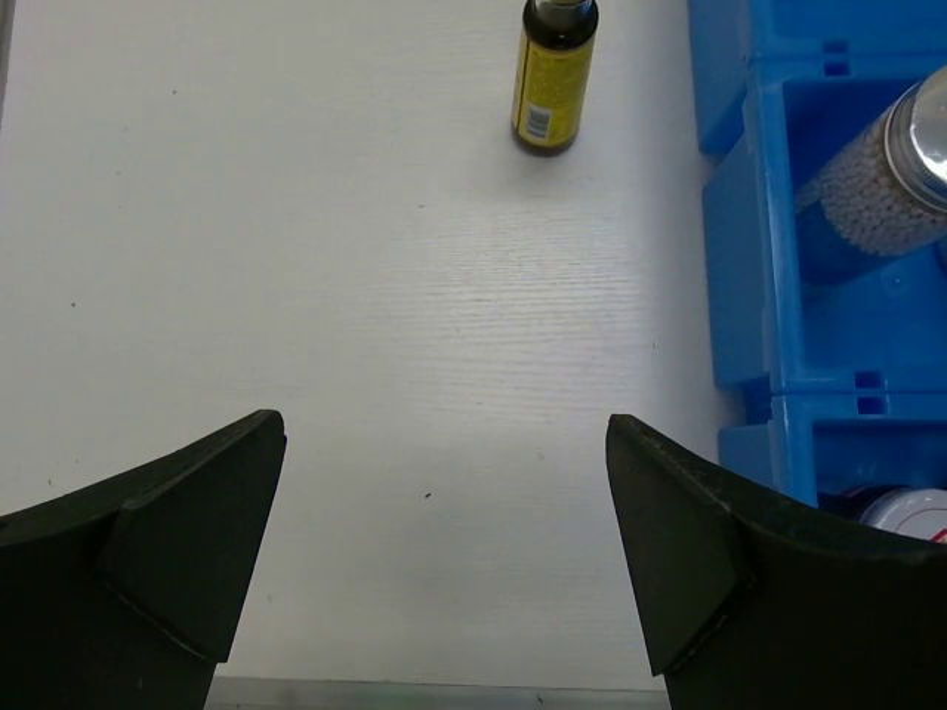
Question: gripper to the silver lid at (915, 132): go left or go right?
Answer: right

Question: left/right distance from the fingertips to the silver-lidded jar at (873, 206)
(in millimetres) Digits only. Use signs: + is right.
Answer: 177

